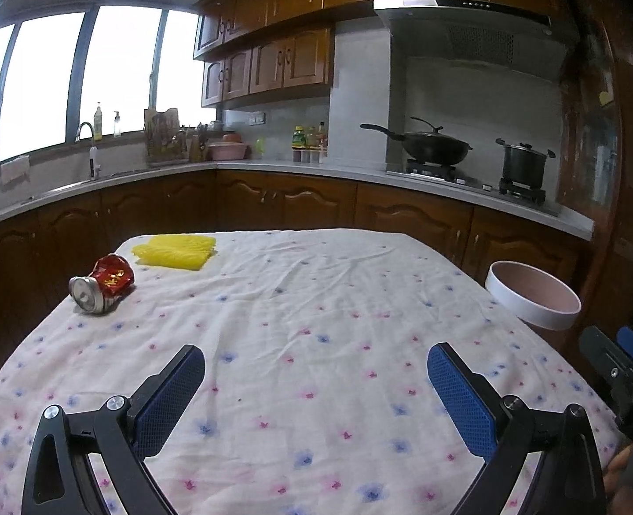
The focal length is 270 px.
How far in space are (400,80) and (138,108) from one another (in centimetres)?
168.5

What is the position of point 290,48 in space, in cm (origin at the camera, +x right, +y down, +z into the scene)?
(-14.3, -119.4, 121.3)

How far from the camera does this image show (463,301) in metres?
0.34

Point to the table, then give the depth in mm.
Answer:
(327,313), 306 mm

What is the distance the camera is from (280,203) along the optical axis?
123.4 centimetres

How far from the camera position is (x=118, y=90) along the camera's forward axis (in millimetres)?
1224

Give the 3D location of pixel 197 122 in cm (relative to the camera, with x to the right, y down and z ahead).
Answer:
(-89.3, -102.6, 173.4)

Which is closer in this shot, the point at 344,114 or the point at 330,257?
the point at 330,257

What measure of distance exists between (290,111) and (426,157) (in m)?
1.07

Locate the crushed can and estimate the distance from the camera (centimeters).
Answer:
[103,283], 25.5 centimeters

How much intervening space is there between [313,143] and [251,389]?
161.0cm

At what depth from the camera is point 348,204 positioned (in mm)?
1050

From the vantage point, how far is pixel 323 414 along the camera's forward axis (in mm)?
177

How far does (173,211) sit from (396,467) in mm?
1431

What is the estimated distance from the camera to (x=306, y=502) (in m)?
0.11

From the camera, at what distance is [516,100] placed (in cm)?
90.4

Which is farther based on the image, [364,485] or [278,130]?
[278,130]

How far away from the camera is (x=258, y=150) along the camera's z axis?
1.64 metres

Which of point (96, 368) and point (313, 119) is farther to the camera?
point (313, 119)
